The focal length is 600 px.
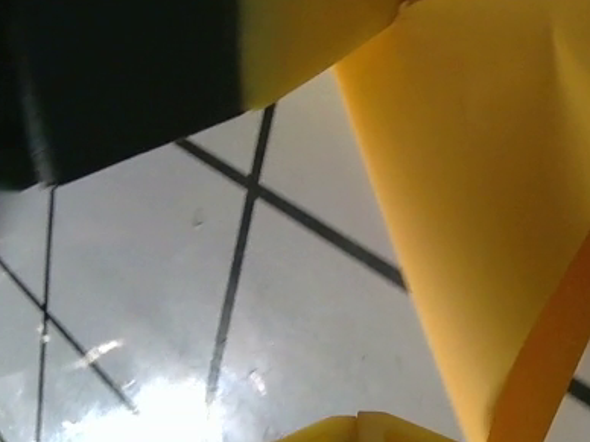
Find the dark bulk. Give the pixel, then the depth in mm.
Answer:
(41, 8), 85 mm

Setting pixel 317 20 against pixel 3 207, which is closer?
pixel 317 20

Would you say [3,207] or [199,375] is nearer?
[199,375]

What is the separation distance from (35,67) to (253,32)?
0.031 metres

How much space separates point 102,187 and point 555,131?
0.495 feet

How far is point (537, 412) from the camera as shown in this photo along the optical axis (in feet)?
0.335

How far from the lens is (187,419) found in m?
0.189

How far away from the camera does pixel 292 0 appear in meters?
0.090

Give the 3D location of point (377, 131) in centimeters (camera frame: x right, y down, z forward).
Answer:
(1.7, -1.8, 11.9)

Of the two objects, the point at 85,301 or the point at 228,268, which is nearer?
the point at 228,268

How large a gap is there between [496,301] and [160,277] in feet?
0.368

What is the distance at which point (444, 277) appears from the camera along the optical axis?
112 millimetres

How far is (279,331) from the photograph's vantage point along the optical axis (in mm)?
152

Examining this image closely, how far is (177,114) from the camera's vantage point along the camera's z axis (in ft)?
0.309

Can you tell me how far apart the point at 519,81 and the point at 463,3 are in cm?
1.8

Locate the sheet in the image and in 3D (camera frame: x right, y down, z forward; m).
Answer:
(542, 160), at (0.041, -0.010, 0.096)

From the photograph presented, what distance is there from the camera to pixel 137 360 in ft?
0.671

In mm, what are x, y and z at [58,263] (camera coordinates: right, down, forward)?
(-89, 16, 234)

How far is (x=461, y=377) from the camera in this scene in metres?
0.111
